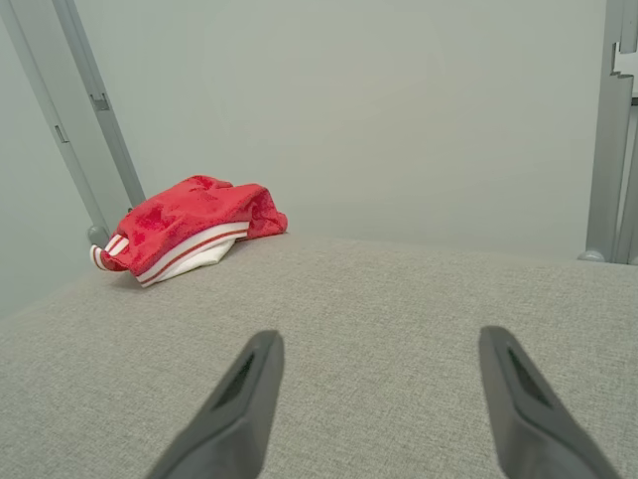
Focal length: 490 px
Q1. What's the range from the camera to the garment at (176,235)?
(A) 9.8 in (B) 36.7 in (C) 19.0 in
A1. (C) 19.0 in

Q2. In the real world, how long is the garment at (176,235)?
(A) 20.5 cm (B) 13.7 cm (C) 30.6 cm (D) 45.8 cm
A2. (A) 20.5 cm

